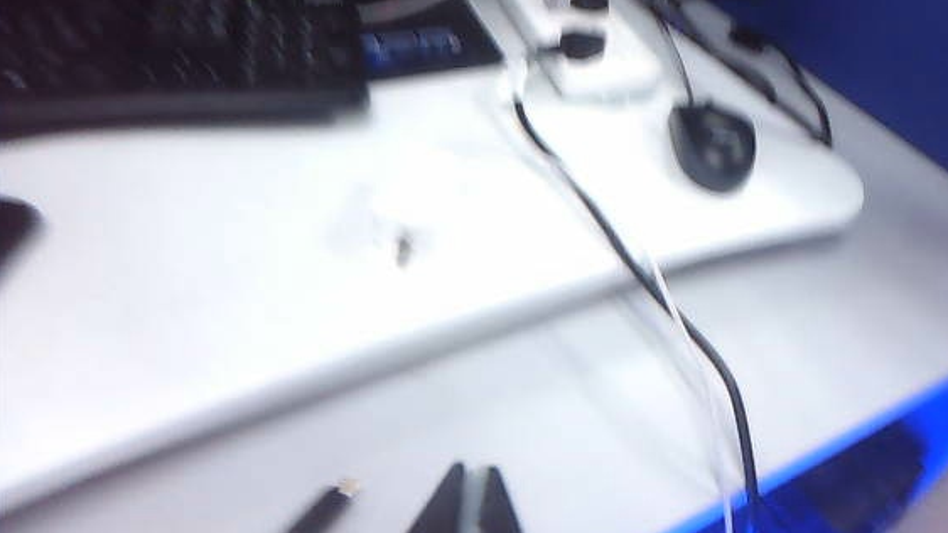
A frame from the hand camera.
Which is horizontally closer to the right edge of the image, the white power strip or the black phone?
the white power strip

Suppose a coordinate system puts the white power strip at a lower x than the black phone. Toward which image side, right or left, does x increase?
left

To touch the white power strip, would the camera have to travel farther than the black phone is from it?
yes

If the photo is rotated 90 degrees clockwise, which ends up farther left: the white power strip or the black phone?
the black phone

